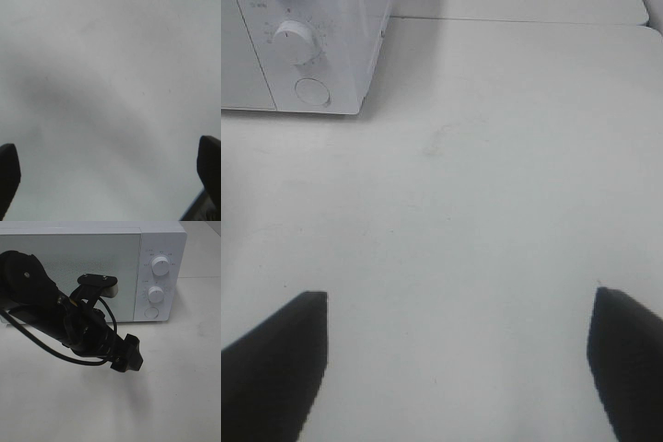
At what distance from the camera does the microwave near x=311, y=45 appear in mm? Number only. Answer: 437
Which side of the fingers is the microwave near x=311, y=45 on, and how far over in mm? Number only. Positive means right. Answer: -132
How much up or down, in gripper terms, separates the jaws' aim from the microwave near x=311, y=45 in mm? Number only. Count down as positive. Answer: -55
